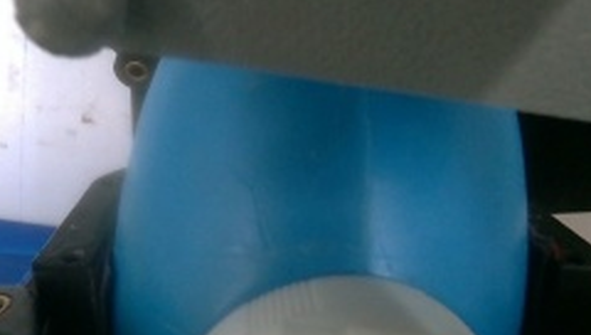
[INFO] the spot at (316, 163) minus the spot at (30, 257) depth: -230mm
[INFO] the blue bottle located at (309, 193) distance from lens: 67mm
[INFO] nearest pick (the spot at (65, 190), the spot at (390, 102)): the spot at (390, 102)
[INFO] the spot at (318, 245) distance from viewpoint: 66mm
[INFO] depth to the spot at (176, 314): 69mm
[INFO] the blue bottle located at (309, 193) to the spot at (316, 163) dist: 4mm
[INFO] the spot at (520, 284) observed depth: 81mm
